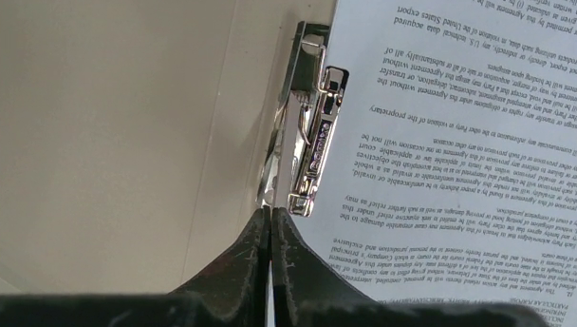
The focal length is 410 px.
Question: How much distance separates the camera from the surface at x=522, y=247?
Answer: 233 mm

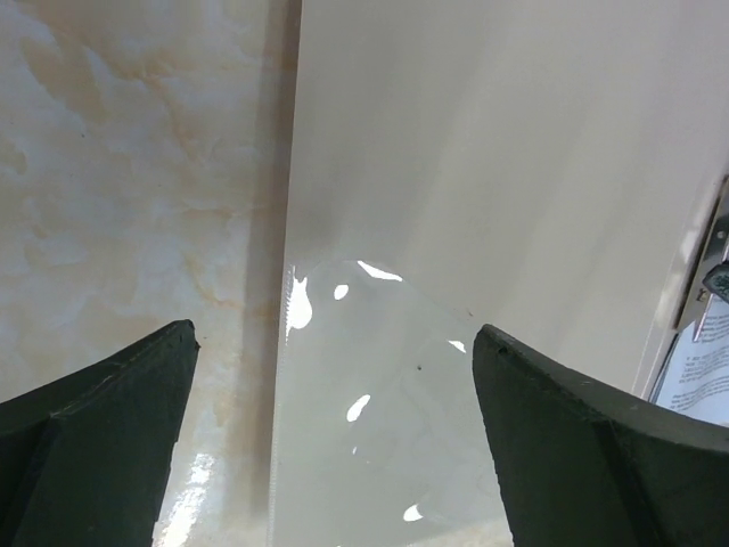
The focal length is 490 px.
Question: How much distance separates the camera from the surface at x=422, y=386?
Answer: 267 mm

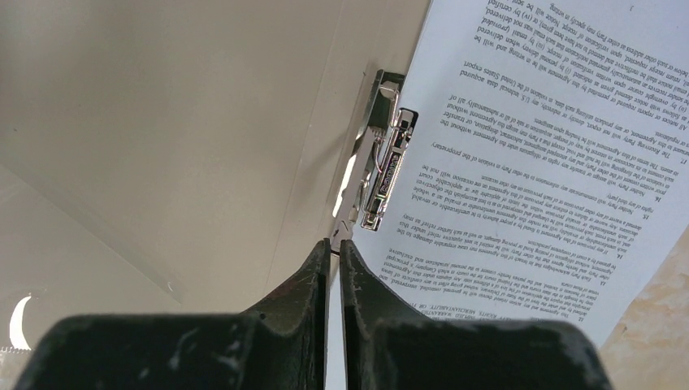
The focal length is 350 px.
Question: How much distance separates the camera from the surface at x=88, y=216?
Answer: 178 mm

